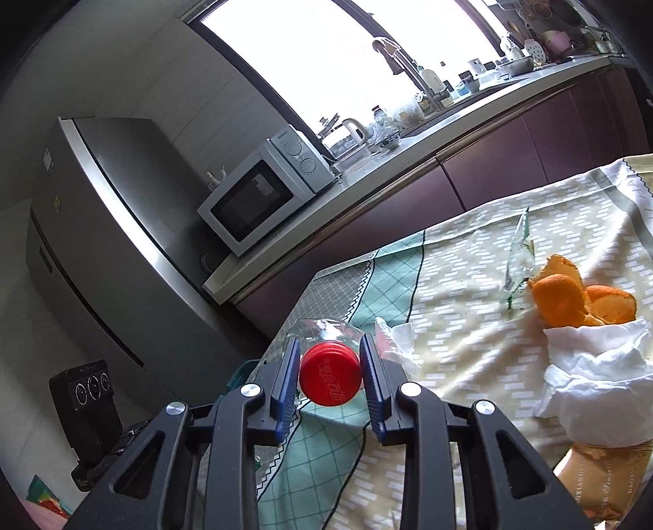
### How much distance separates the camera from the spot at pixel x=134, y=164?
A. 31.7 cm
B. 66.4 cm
B. 66.4 cm

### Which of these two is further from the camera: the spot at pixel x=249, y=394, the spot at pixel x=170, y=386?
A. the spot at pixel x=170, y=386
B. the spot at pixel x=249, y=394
A. the spot at pixel x=170, y=386

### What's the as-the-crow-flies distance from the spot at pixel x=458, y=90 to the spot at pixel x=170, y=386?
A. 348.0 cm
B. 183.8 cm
B. 183.8 cm

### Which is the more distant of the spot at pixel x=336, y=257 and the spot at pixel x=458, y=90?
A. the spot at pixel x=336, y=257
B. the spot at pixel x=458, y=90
B. the spot at pixel x=458, y=90

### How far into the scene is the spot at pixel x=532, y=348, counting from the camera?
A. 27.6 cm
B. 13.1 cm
B. 13.1 cm

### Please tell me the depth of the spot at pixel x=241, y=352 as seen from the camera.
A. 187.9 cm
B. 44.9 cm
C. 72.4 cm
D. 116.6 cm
C. 72.4 cm

